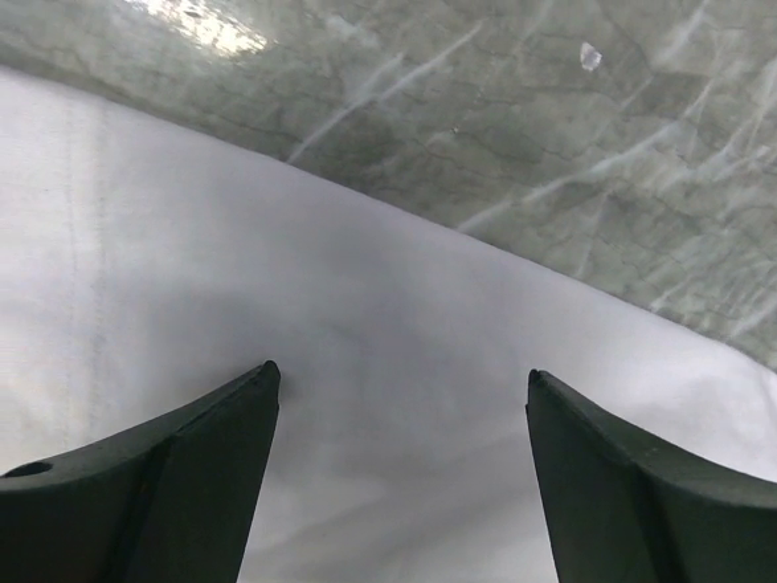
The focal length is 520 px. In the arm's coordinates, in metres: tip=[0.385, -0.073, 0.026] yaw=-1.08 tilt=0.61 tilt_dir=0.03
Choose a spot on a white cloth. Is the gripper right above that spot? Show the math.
White cloth: pixel (172, 260)
Going straight down, the gripper lands at: (389, 359)
Gap right in the picture: about -0.057 m
Gap up in the picture: about 0.035 m
Picture right, in the arm's axes = (cos(yaw), sin(yaw)) = (cos(-1.08), sin(-1.08)) = (0.471, -0.882)
Picture up, in the arm's axes = (-sin(yaw), cos(yaw)) = (0.882, 0.471)
Move = gap right * picture right + gap up * picture up = -0.057 * (0.471, -0.882) + 0.035 * (0.882, 0.471) = (0.004, 0.067) m
New position = tip + move = (0.385, -0.073) + (0.004, 0.067) = (0.389, -0.006) m
Distance to move = sqrt(0.004^2 + 0.067^2) = 0.067 m
Lined up (within 0.02 m)? 0.067 >= 0.02, so no
